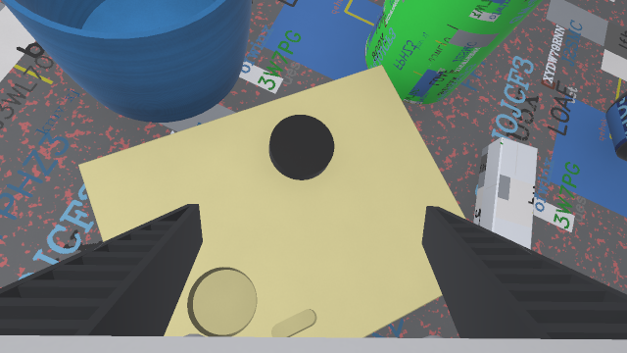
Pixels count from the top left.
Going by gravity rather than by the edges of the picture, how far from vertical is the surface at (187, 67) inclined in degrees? 1 degree
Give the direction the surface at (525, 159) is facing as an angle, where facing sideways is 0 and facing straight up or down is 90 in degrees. 90 degrees
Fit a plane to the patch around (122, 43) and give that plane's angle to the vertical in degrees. 1 degree
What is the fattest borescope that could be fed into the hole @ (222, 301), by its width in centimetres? 3 cm
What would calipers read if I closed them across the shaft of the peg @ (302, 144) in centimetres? 3 cm
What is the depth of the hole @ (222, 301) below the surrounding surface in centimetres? 2 cm
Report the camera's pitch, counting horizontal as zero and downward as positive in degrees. 70 degrees
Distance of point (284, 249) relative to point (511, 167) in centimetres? 14 cm
